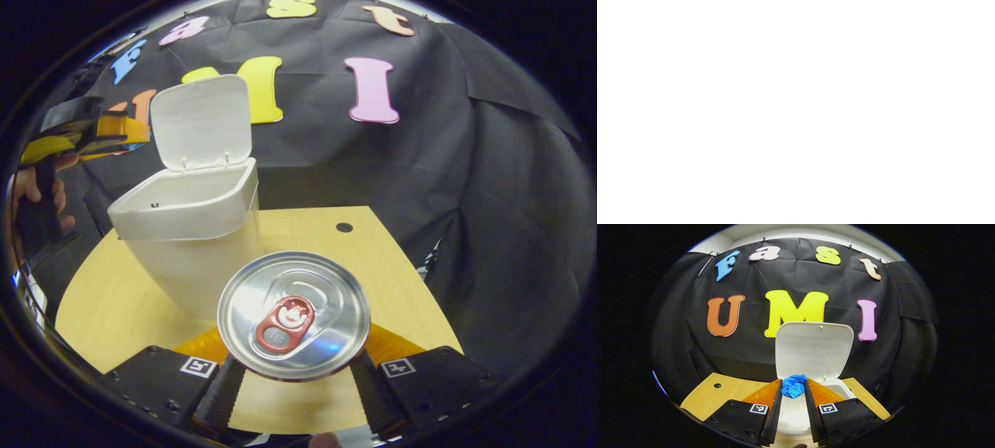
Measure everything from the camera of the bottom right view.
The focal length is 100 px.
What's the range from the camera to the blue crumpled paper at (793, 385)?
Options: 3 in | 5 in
5 in
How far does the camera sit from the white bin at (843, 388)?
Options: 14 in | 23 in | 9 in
9 in
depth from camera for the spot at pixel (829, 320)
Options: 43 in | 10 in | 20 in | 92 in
20 in
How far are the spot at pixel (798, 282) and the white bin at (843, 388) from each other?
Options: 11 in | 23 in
23 in
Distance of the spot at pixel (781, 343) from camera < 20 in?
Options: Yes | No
Yes
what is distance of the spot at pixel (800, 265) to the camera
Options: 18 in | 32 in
18 in
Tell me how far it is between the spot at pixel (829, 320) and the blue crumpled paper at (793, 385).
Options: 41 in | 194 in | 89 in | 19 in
19 in
